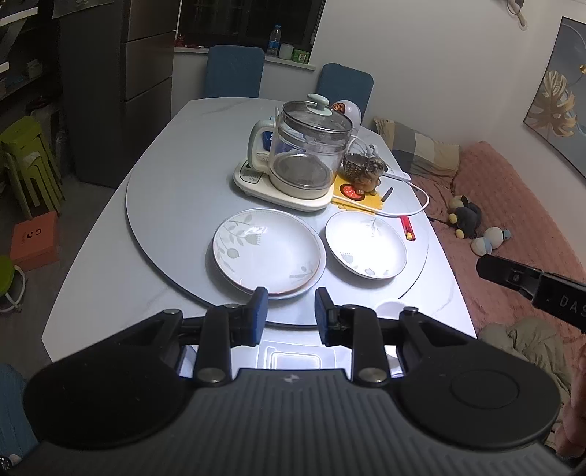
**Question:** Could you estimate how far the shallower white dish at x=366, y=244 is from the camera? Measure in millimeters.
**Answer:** 591

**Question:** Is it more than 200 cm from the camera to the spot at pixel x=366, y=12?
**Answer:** No.

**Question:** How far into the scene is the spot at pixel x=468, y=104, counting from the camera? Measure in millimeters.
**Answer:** 1616

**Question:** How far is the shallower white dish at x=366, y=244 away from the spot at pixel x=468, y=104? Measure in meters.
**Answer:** 1.843

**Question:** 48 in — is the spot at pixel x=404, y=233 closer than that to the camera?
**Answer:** Yes.

